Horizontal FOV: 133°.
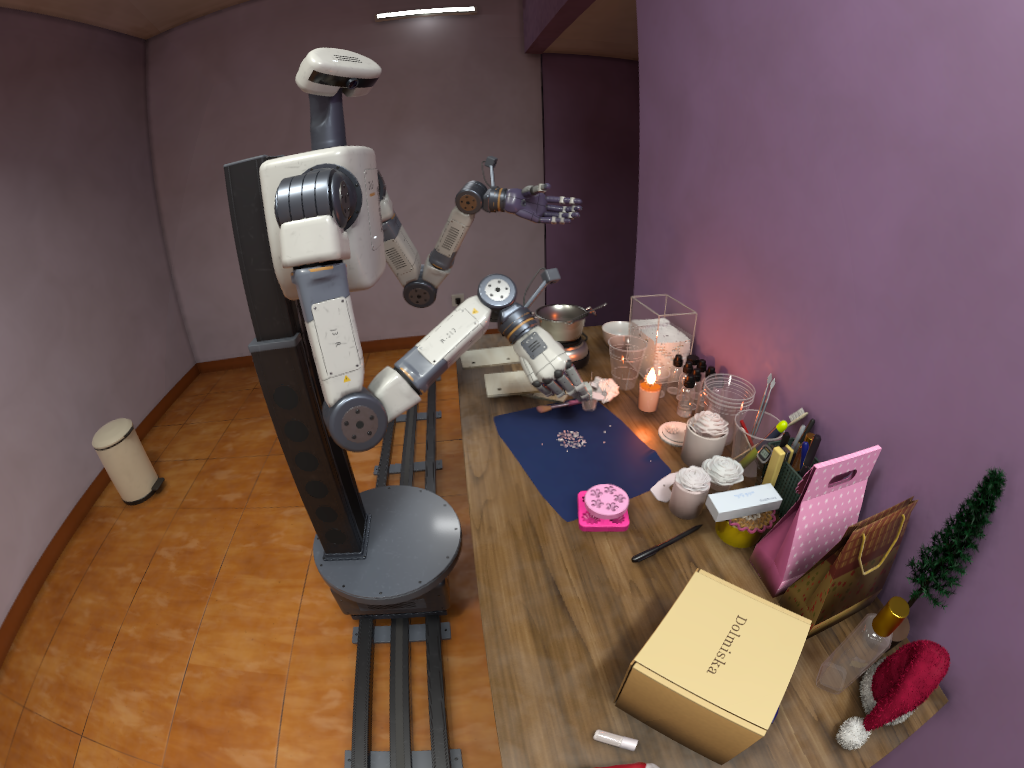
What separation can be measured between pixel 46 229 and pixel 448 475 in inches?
95.68

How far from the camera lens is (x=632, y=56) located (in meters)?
2.188

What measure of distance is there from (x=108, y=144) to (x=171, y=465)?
1.984 meters

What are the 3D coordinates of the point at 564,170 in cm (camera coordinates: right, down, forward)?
(33.8, -137.5, 260.6)

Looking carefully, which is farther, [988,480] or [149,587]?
[149,587]

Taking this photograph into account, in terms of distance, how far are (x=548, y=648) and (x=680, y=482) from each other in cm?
29.4

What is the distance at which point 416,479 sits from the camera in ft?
5.978

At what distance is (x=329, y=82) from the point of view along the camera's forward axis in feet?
1.975

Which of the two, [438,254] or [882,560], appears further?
[438,254]

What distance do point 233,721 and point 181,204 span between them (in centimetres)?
300.0

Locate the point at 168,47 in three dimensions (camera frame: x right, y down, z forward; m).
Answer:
(-2.303, -2.256, 1.688)

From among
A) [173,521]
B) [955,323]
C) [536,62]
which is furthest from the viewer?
[536,62]

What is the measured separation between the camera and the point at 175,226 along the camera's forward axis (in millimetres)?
2311

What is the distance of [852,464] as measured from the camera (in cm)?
40.2

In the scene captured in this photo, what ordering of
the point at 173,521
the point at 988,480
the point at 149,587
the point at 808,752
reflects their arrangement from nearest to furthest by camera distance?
1. the point at 988,480
2. the point at 808,752
3. the point at 149,587
4. the point at 173,521

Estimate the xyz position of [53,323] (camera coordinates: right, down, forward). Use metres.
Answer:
(-2.279, -0.301, 1.329)

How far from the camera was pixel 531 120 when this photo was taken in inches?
95.40

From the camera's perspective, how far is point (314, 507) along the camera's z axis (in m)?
1.027

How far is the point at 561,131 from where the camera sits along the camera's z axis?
2479mm

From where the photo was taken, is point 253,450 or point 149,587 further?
point 253,450

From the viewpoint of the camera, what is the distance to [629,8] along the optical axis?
136.6cm

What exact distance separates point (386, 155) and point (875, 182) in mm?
2633

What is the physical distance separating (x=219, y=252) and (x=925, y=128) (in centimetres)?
336.0
